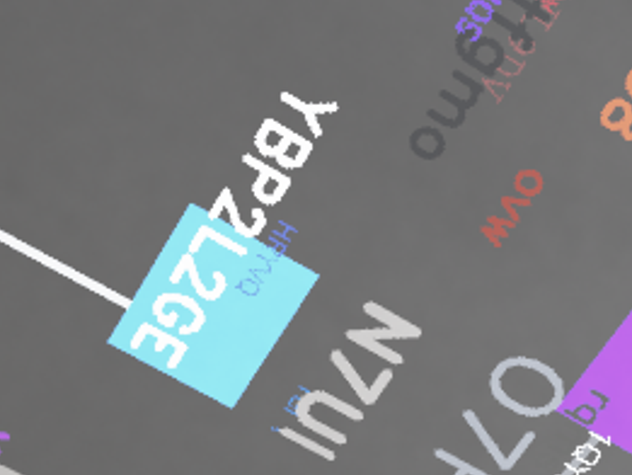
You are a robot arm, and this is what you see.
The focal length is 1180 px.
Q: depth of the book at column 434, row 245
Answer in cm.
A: 17.4 centimeters
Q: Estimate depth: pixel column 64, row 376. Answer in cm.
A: 18.9 centimeters
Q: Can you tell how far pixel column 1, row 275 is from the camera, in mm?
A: 183 millimeters
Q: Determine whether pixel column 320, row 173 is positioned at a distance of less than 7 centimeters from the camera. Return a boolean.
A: false
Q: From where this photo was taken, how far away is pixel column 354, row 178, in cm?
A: 17.2 centimeters
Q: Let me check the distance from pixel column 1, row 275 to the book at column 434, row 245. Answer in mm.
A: 65 millimeters
